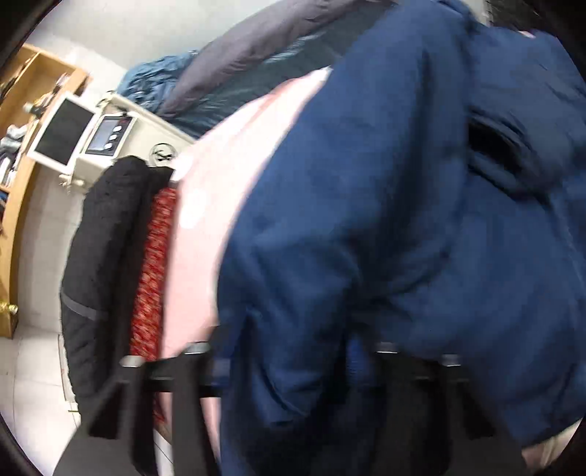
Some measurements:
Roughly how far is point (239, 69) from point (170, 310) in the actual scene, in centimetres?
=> Approx. 96.7 cm
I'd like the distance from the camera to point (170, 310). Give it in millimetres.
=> Approx. 338 mm
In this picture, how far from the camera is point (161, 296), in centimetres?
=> Approx. 31.9 cm
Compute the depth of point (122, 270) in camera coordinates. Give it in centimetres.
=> Approx. 26.3 cm
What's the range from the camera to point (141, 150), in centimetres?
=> Approx. 74.8 cm
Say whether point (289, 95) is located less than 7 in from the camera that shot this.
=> No
